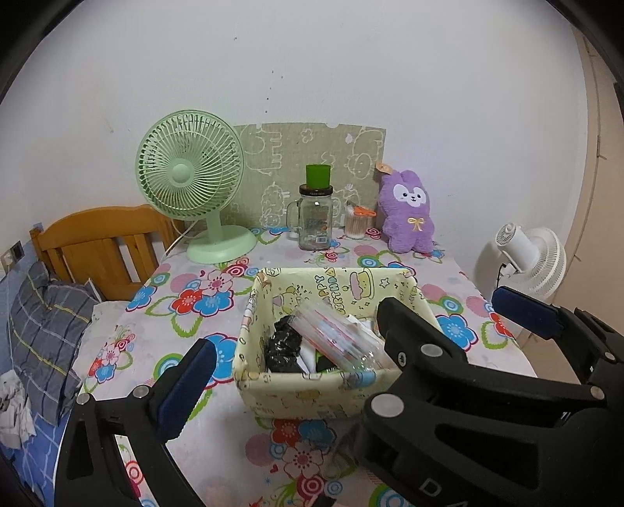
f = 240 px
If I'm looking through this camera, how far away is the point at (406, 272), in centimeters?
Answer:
29.4 cm
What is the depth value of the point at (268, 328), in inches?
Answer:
11.5 in
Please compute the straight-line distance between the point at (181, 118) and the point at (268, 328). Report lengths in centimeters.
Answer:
36.7 cm
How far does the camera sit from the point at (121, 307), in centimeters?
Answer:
47.2 cm
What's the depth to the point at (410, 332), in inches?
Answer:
3.2 in
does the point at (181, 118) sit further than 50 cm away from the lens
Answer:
Nope
